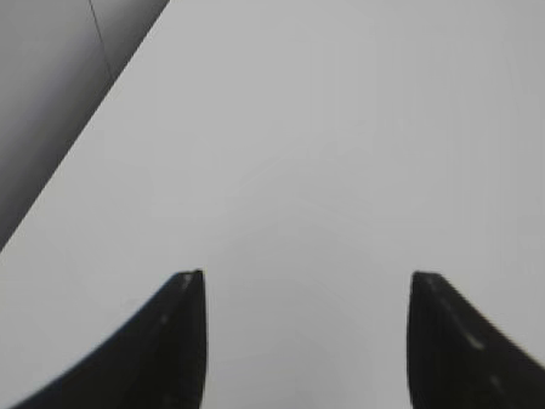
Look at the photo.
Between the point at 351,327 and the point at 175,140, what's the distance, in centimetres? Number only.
20.1

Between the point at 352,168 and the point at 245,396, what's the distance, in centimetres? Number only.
18.7

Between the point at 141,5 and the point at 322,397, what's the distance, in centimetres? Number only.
40.2

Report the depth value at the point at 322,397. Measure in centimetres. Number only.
35.1

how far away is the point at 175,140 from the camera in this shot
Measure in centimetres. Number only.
47.0

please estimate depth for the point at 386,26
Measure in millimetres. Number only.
565

